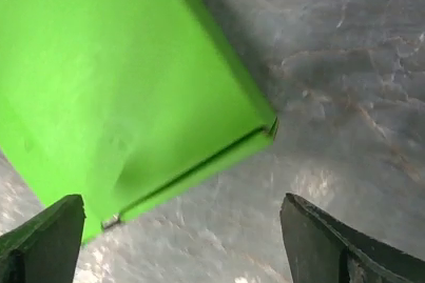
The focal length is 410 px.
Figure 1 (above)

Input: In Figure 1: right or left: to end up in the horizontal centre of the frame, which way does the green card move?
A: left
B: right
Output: B
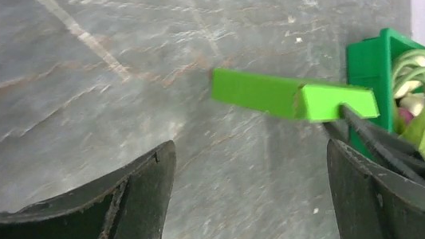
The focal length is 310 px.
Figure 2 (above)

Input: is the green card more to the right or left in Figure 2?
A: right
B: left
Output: A
